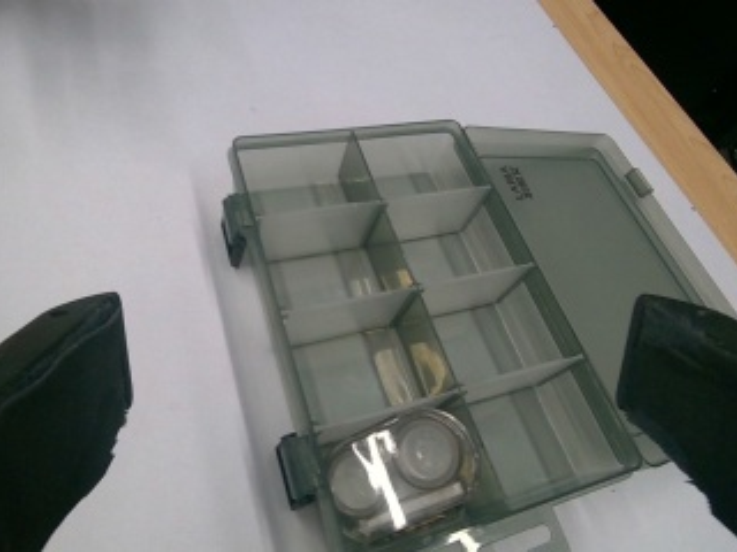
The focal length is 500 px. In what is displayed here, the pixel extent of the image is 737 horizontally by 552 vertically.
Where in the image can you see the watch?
(401, 470)

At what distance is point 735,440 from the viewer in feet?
0.23

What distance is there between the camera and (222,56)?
32.9 cm

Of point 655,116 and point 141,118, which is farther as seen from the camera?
point 655,116

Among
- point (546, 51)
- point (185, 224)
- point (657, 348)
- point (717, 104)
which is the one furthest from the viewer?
point (717, 104)

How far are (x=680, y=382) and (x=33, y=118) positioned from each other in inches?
12.59

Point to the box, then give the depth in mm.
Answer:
[533,286], 256 mm

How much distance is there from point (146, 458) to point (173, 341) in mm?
53

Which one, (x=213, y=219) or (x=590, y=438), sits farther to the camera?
(x=213, y=219)

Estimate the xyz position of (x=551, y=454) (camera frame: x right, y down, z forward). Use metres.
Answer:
(0.086, 0.085, 0.245)

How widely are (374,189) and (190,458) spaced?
5.91 inches

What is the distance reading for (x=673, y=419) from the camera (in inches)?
3.18

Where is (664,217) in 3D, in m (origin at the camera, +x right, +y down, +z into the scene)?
(0.190, -0.038, 0.337)

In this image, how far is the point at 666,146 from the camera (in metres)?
0.42

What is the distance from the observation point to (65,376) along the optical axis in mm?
65

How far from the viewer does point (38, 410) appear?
0.06 m

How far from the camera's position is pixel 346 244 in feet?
0.88

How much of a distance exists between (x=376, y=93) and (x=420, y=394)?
21.4 centimetres

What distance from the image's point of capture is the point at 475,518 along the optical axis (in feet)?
0.60
